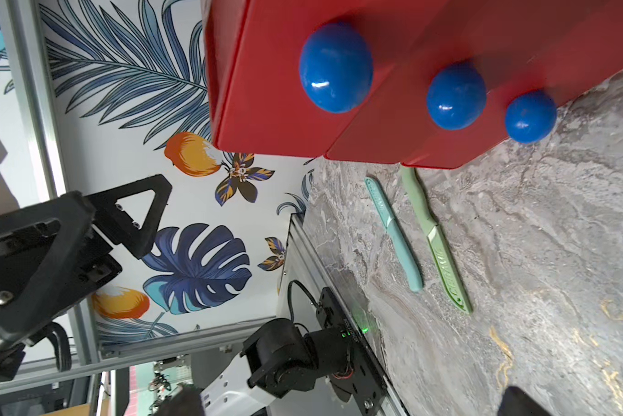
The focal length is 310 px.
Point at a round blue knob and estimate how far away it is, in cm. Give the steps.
Pixel: (337, 57)
Edges: (299, 68), (373, 68)
Apparent size = 373 - 299 = 74 px
True size ≈ 2.9 cm
Distance from the camera = focal length * true size / apparent size = 310 * 2.9 / 74 = 12.1 cm
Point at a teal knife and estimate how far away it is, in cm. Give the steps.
Pixel: (388, 221)
Edges: (370, 177), (419, 290)
Apparent size = sqrt((419 - 370)^2 + (290 - 177)^2) = 123 px
True size ≈ 15.7 cm
Distance from the camera = focal length * true size / apparent size = 310 * 15.7 / 123 = 39.6 cm
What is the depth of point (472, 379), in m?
0.296
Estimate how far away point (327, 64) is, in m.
0.117
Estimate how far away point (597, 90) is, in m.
0.205
